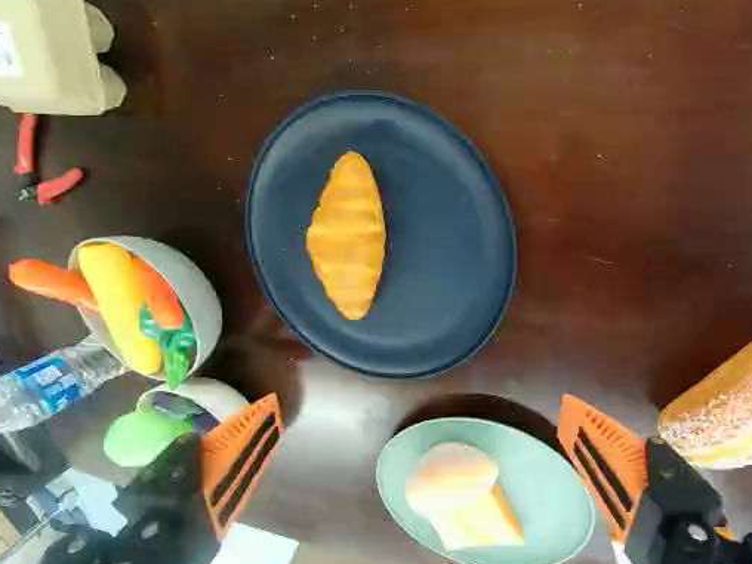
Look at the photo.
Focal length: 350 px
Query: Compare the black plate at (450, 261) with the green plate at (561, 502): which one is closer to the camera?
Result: The black plate.
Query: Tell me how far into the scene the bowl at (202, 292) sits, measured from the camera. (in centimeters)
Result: ~36.5cm.
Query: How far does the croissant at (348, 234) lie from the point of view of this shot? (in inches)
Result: ~11.1in.
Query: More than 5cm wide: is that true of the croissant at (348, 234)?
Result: Yes.
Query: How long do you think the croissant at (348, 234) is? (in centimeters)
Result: ~13.7cm.
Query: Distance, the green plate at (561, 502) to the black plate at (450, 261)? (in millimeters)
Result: ~293mm.
